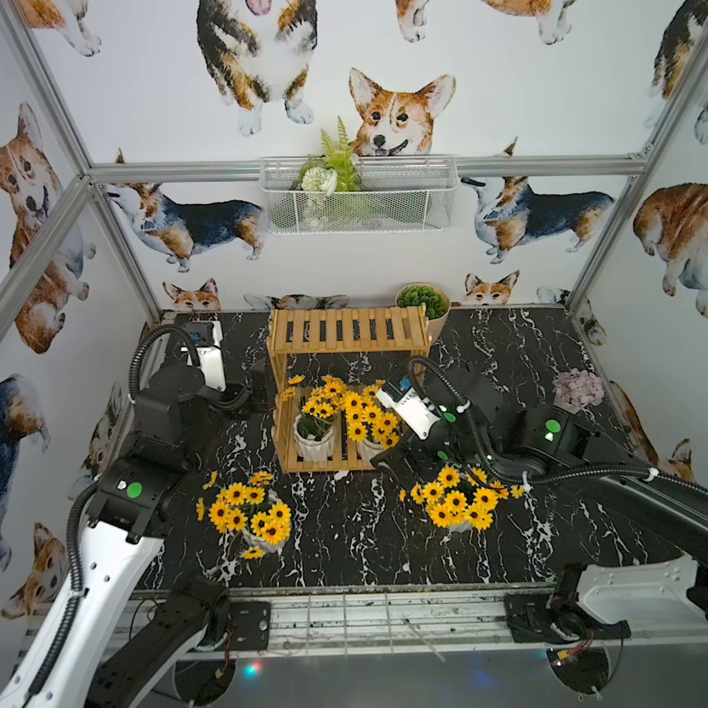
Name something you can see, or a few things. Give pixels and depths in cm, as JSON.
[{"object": "white wire basket", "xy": [420, 197], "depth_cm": 87.0}, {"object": "green fern plant", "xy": [333, 170], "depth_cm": 83.3}, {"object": "beige pot green plant", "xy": [436, 302], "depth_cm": 111.0}]
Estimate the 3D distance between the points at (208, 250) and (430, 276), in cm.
59.1
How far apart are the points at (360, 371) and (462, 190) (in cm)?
49.2
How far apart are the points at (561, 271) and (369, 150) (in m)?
0.625
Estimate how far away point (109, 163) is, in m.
0.935
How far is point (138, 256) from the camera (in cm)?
112.3
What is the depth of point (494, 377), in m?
1.094
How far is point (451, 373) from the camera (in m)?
1.116
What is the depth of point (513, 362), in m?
1.129
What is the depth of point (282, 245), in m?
1.118
